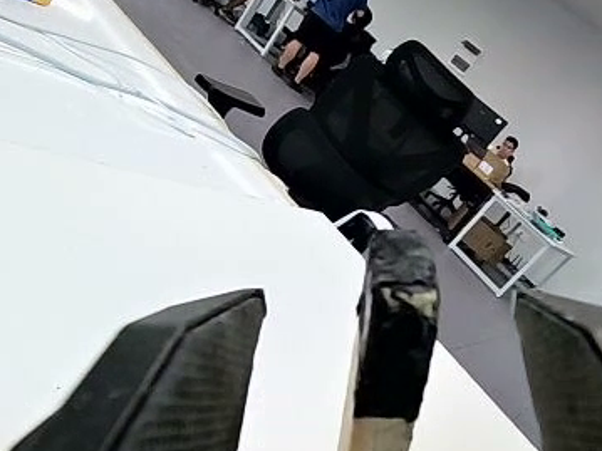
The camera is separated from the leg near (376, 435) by 3 inches.
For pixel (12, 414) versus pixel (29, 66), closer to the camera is pixel (12, 414).
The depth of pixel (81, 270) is 14 inches.
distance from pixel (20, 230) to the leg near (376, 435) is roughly 13 inches
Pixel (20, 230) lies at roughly 14 inches from the camera.
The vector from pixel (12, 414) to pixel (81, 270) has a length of 5 inches.
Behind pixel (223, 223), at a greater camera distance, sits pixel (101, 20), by 12 inches.
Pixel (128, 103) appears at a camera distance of 25 inches.
